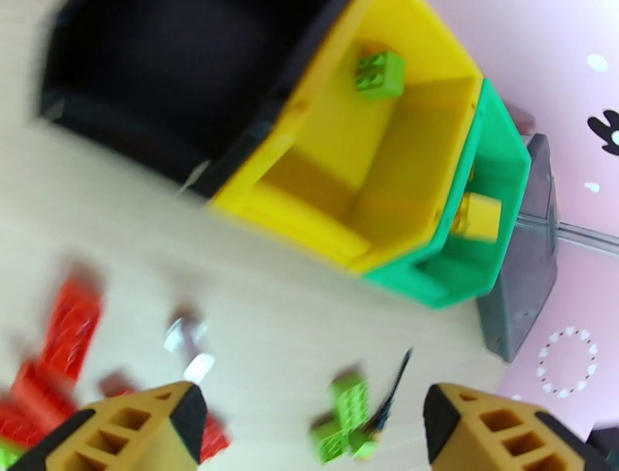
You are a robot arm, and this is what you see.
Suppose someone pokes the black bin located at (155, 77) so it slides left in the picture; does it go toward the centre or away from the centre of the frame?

away from the centre

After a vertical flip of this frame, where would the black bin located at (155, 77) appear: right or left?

left

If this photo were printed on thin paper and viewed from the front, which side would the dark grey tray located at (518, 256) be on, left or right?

right

